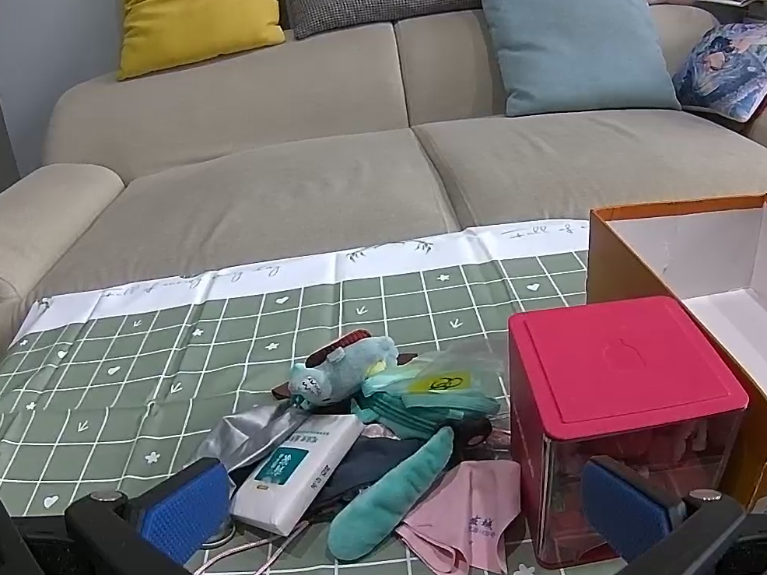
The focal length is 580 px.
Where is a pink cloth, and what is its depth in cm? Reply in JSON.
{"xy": [469, 525], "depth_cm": 36.1}
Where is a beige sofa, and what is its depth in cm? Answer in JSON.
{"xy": [324, 170], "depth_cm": 100.4}
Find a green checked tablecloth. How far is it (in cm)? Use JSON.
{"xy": [106, 397], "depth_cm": 54.0}
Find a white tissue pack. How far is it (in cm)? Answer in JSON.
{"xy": [298, 475], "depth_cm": 37.5}
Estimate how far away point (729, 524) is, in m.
0.081
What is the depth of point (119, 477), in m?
0.440
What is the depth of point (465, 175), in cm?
92.1
